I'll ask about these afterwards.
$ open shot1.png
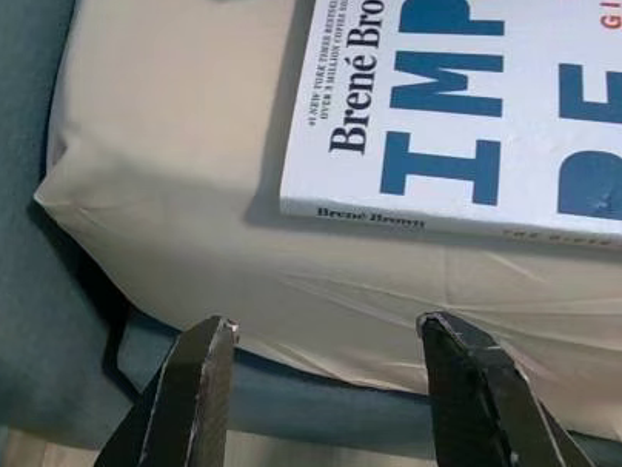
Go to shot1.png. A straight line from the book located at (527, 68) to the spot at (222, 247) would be 0.132 m long.
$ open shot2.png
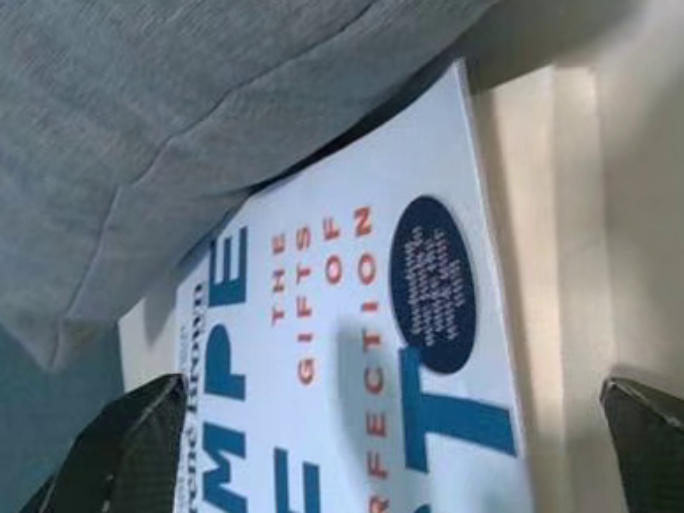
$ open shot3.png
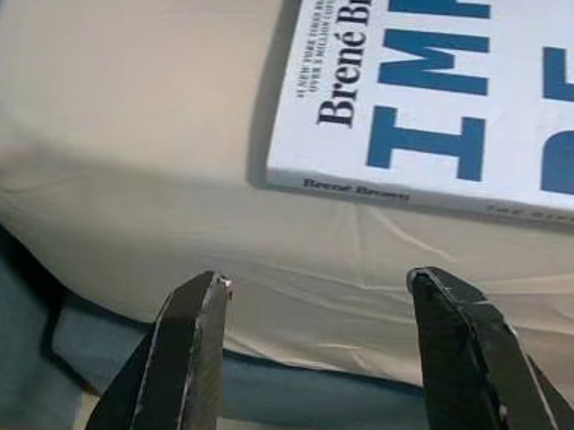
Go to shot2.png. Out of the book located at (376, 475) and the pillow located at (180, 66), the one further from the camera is the book.
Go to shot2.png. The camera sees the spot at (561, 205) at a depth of 0.111 m.
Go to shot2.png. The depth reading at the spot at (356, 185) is 0.153 m.
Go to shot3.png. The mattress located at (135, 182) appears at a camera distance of 0.231 m.
